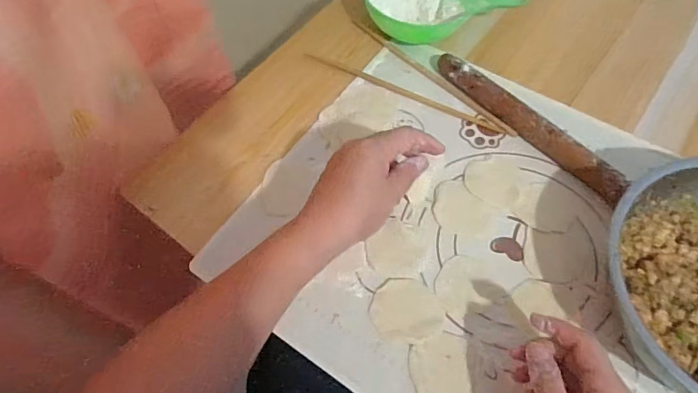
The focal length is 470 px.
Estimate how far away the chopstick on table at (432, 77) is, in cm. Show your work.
Opposite edges: (355, 20), (508, 134)
Actual span ≈ 23.9 cm
Apparent span = √((508 - 355)² + (134 - 20)²) = 191 px
Distance = focal length × actual span / apparent span = 470 × 23.9 / 191 = 58.8 cm
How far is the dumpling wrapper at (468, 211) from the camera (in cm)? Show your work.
Opposite edges: (436, 188), (488, 231)
Actual span ≈ 7.0 cm
Apparent span = √((488 - 436)² + (231 - 188)²) = 67 px
Distance = focal length × actual span / apparent span = 470 × 7.0 / 67 = 49.1 cm
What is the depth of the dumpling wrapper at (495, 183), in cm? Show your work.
Opposite edges: (463, 181), (520, 181)
Actual span ≈ 6.1 cm
Apparent span = 520 - 463 = 57 px
Distance = focal length × actual span / apparent span = 470 × 6.1 / 57 = 50.3 cm
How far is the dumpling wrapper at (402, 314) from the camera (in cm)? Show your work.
Opposite edges: (369, 311), (445, 311)
Actual span ≈ 7.2 cm
Apparent span = 445 - 369 = 76 px
Distance = focal length × actual span / apparent span = 470 × 7.2 / 76 = 44.5 cm
